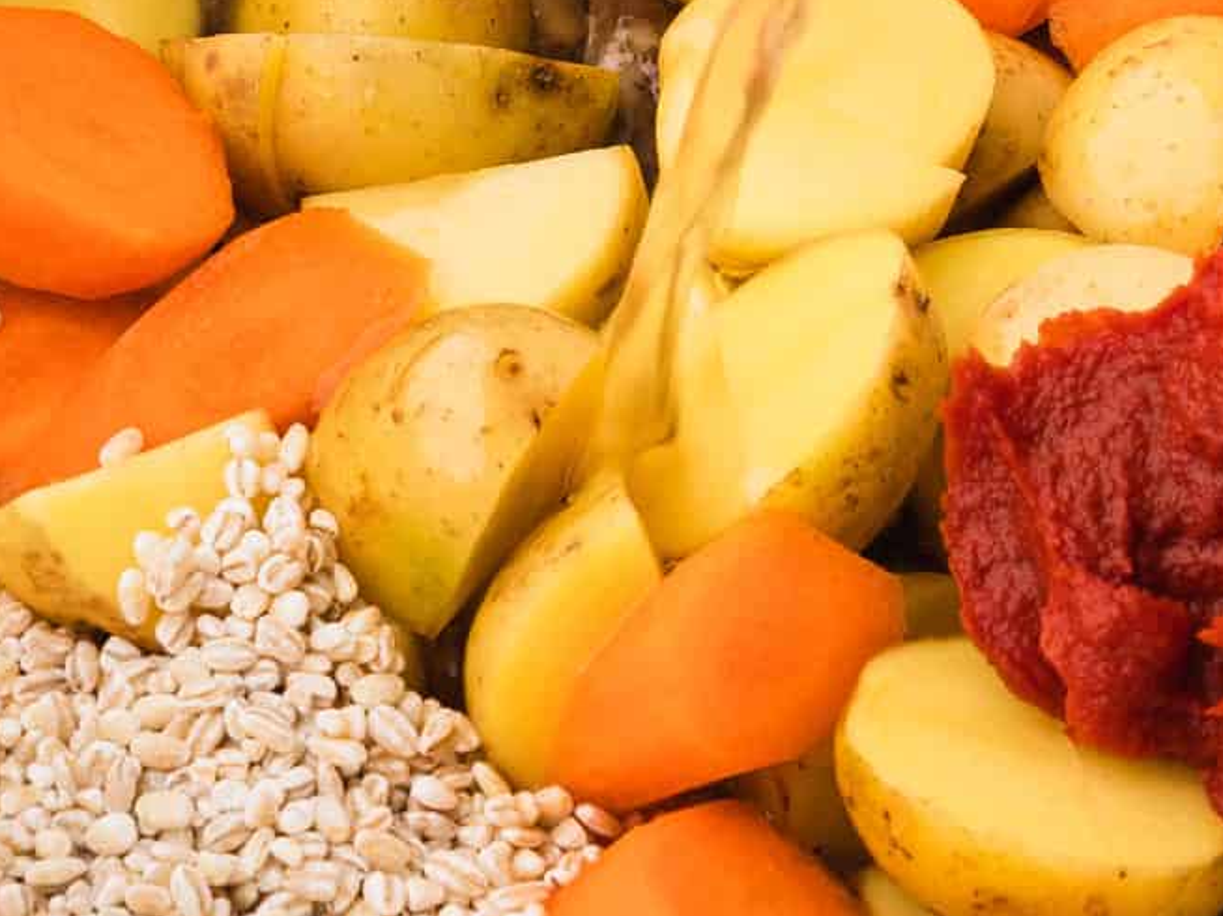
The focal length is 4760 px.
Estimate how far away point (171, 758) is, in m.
0.412
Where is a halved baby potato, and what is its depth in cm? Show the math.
Position in the image: (380, 111)
Edges: (195, 107), (616, 111)
Size in the image = √((616 - 195)² + (111 - 107)²) = 421 px
True size ≈ 4.2 cm
Depth = focal length × true size / size in the image = 4760 × 4.2 / 421 = 47.5 cm
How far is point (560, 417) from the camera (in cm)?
43.0
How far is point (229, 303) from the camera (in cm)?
45.2
